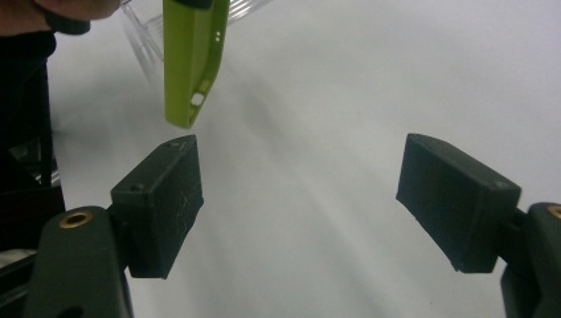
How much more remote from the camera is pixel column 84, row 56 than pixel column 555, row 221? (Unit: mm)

302 millimeters.

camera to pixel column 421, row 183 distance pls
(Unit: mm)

92 millimeters.

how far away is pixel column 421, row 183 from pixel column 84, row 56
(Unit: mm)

426 millimeters.

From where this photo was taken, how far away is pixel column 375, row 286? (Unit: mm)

167 millimeters.

